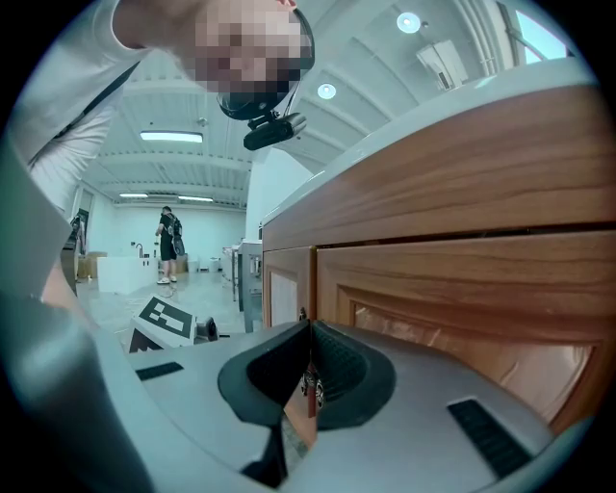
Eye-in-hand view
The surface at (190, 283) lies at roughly 291.2cm from the camera.
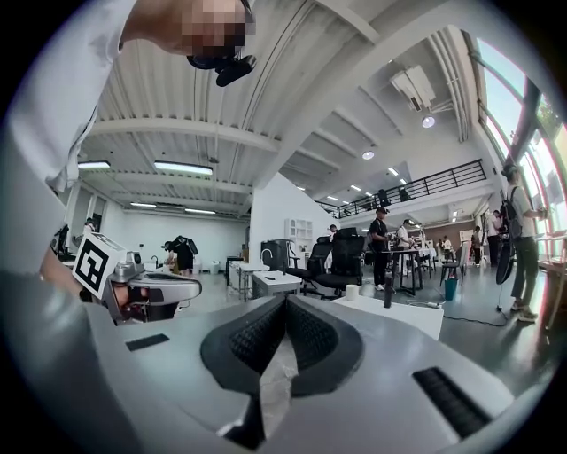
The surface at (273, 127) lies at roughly 182.7cm from the camera.
